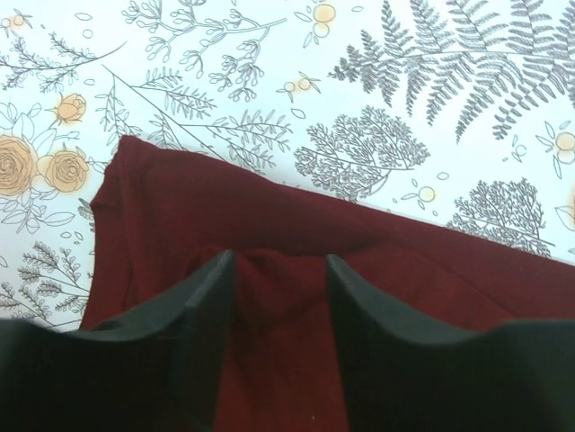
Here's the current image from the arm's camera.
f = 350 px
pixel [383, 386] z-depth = 7 cm
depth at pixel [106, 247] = 22 cm
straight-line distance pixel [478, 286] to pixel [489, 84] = 11 cm
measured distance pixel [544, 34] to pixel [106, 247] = 28 cm
